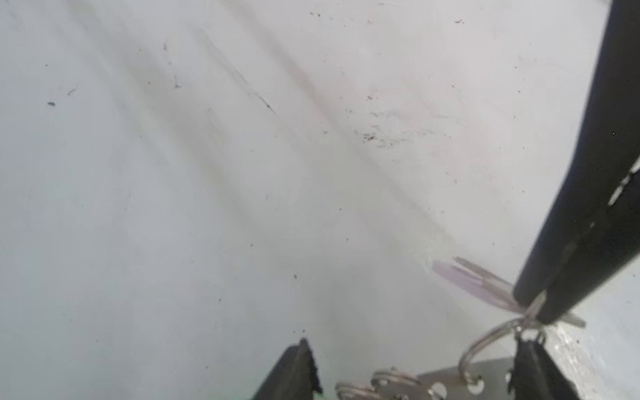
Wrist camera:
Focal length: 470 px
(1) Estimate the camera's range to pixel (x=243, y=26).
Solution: 0.268 m
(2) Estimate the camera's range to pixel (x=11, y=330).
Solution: 0.190 m
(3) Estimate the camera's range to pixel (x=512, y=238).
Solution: 0.202 m
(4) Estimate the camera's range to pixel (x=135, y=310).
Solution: 0.192 m
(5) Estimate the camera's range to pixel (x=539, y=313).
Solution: 0.098 m
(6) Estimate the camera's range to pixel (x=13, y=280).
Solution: 0.198 m
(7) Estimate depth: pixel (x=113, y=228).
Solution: 0.207 m
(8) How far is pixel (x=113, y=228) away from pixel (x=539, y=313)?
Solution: 0.166 m
